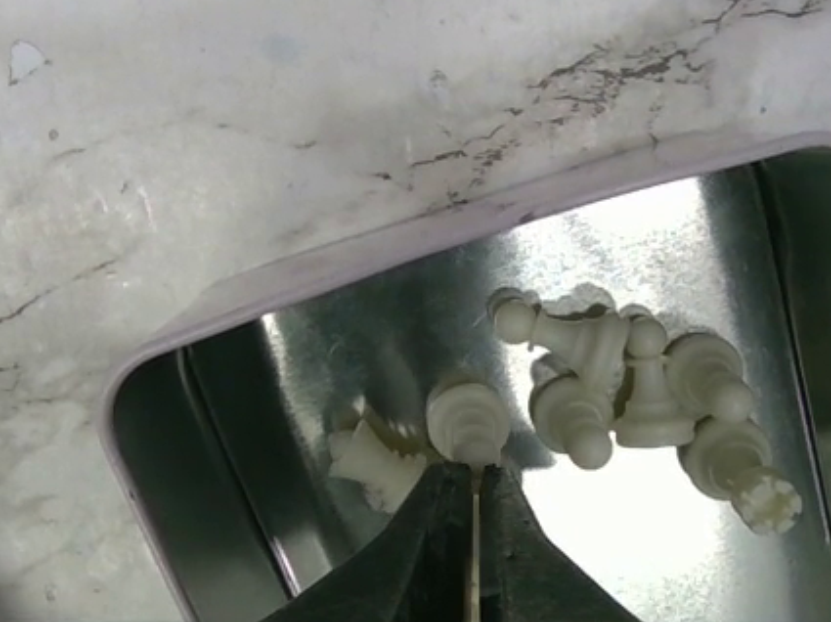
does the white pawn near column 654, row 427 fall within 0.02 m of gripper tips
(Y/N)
N
